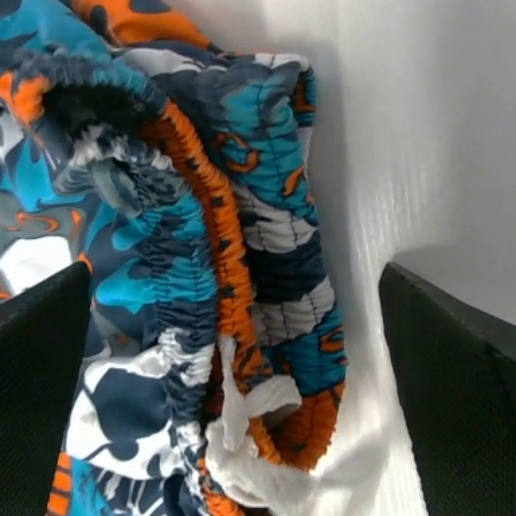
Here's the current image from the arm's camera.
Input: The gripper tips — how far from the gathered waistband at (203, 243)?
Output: The gathered waistband at (203, 243) is 15 mm away.
